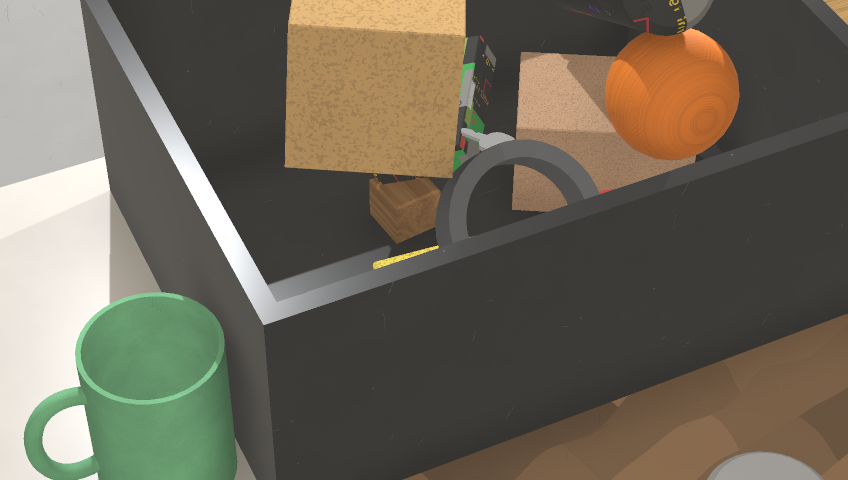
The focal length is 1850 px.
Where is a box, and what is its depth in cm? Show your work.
Pixel: (374, 85)
Endpoints: (287, 81), (460, 89)
Span in pixels = sqrt((460 - 287)^2 + (89 - 81)^2) = 173 px
Physical span: about 9.6 cm
Distance = focal length * physical span / span in pixels = 1850 * 9.6 / 173 = 102.7 cm
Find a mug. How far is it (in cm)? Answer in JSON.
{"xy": [147, 367], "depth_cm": 106.0}
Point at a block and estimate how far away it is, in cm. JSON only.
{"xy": [404, 206], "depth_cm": 117.1}
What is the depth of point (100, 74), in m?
1.13
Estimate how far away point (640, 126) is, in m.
1.10
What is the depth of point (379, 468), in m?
1.04
